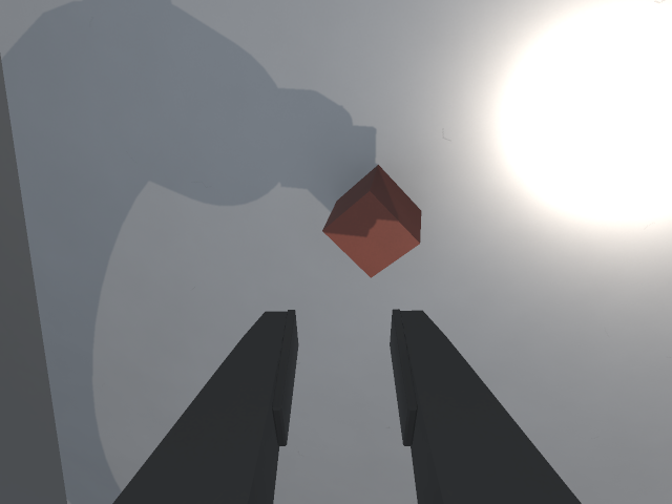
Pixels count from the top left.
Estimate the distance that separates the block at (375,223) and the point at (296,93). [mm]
68 millimeters.

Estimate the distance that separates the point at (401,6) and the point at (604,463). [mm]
290 millimeters.

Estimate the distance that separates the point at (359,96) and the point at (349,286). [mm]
101 millimeters.

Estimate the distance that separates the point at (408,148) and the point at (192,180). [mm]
112 millimeters.

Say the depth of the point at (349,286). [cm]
22.8 centimeters.

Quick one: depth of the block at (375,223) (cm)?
16.8 centimeters.

